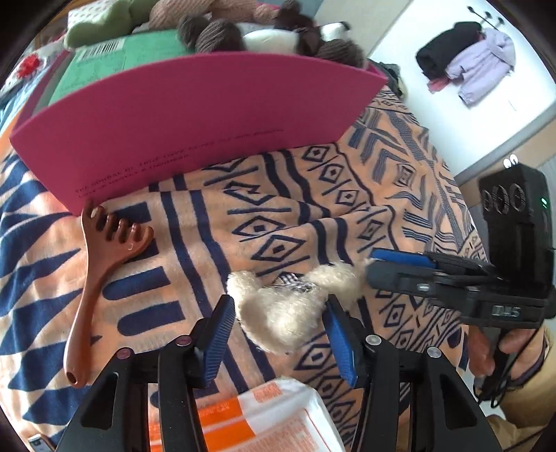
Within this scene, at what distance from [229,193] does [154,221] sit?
0.061m

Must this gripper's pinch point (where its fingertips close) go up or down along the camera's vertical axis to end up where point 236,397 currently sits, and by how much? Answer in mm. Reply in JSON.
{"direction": "down", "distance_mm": 69}

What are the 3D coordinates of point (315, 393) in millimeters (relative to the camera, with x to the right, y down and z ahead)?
(20, 81, 96)

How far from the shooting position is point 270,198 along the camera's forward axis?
0.163m

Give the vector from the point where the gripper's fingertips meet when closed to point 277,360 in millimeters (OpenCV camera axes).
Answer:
(-1, 52, 16)

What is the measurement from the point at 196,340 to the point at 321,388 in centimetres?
12.9

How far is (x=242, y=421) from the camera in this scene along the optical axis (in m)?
0.083

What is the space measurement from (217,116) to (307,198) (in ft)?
0.351

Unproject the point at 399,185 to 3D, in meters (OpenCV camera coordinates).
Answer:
(0.164, -0.081, 0.250)

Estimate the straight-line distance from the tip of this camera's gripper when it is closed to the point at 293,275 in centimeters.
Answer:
4.2

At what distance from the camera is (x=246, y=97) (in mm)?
115

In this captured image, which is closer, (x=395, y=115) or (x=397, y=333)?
(x=397, y=333)

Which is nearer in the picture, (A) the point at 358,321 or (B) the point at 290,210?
(A) the point at 358,321

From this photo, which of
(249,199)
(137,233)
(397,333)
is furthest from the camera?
(397,333)

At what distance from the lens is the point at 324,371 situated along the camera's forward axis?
155 mm

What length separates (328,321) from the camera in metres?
0.104

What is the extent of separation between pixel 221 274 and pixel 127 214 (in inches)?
3.43

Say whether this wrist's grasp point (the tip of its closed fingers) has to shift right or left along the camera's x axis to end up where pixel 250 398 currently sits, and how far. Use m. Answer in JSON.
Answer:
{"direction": "left", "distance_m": 0.019}

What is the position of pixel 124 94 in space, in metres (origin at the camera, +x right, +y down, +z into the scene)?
(-0.077, -0.076, 0.065)

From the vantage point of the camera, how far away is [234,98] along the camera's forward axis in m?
0.111

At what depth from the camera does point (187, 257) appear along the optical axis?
0.138 metres

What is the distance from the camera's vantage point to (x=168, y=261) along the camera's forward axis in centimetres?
13.3

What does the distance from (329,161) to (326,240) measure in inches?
3.82

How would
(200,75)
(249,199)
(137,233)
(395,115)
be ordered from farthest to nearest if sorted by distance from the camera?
(395,115)
(249,199)
(137,233)
(200,75)

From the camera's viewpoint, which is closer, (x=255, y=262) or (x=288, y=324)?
(x=288, y=324)

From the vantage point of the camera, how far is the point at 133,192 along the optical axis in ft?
0.465

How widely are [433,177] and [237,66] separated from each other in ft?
1.176
